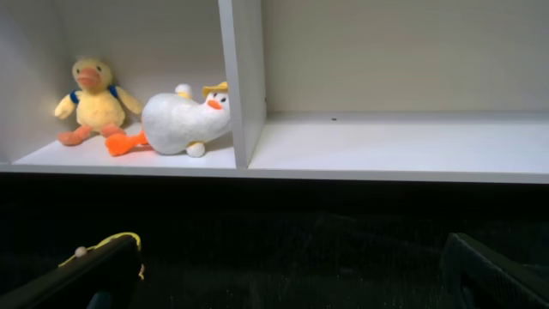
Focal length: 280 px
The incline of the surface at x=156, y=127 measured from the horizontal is 83°.
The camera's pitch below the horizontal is 27°.
